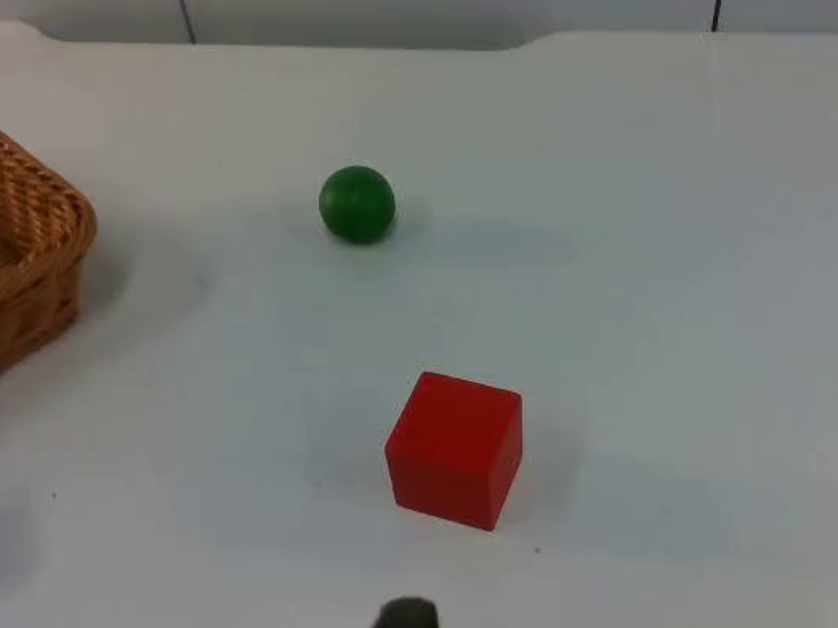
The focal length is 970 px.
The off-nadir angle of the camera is 45 deg.
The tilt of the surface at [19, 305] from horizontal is 67 deg.
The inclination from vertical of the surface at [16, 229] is 21 deg.
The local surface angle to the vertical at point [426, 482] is 3 deg.
